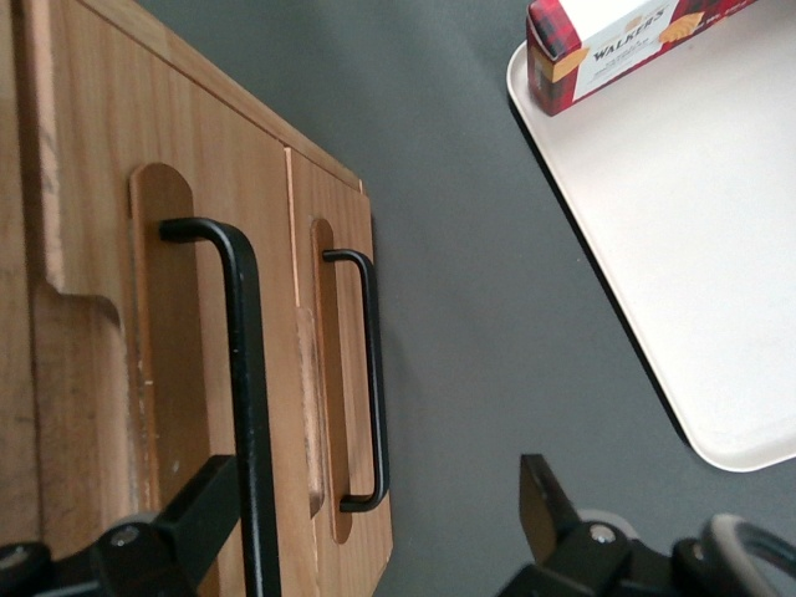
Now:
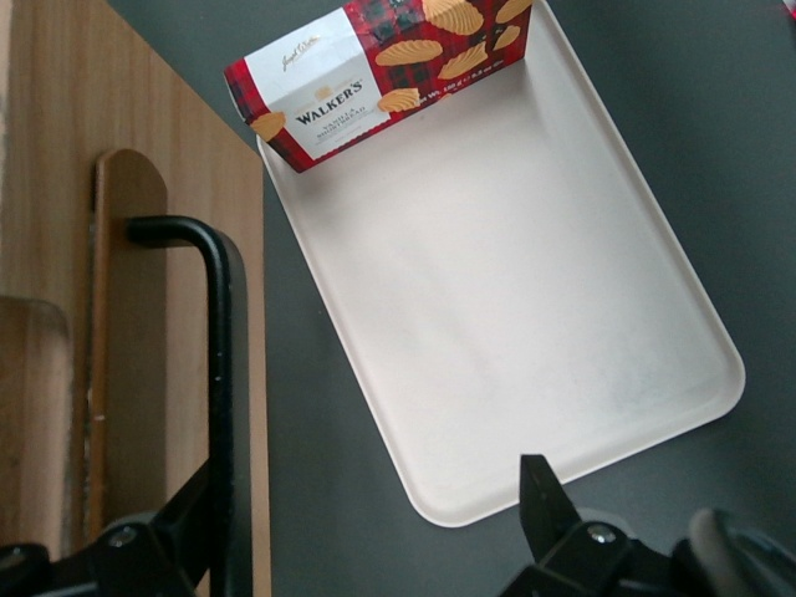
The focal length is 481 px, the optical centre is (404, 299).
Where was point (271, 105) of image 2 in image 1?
[586, 40]
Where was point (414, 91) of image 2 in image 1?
[699, 16]
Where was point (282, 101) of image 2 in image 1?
[597, 35]
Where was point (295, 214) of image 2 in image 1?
[552, 160]
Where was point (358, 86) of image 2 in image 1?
[660, 13]
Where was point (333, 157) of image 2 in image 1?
[589, 97]
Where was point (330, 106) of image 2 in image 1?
[628, 38]
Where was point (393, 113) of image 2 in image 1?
[666, 44]
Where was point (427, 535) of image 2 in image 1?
[704, 480]
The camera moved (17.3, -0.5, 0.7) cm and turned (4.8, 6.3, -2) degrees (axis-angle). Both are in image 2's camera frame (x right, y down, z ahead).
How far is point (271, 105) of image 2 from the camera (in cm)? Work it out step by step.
Same point in image 1: (586, 40)
Lens distortion: small
Corrected for the turn = (586, 40) rotated by (-4.8, -6.3, 2) degrees = (529, 103)
Shift in x = 529 - 271 = 258 px
Pixels from centre = 529 - 404 = 125 px
Depth = (focal length · move right - pixels from centre · move ahead) / shift = (481 · 17.3 - 125 · 0.7) / 258 = (8321.3 - 87.5) / 258 = 8233.8 / 258 = 31.9 cm
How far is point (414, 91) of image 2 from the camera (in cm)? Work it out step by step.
Same point in image 1: (699, 16)
Lens distortion: small
Corrected for the turn = (699, 16) rotated by (-4.8, -6.3, 2) degrees = (628, 90)
Shift in x = 628 - 414 = 214 px
Pixels from centre = 628 - 404 = 224 px
Depth = (focal length · move right - pixels from centre · move ahead) / shift = (481 · 17.3 - 224 · 0.7) / 214 = (8321.3 - 156.8) / 214 = 8164.5 / 214 = 38.2 cm
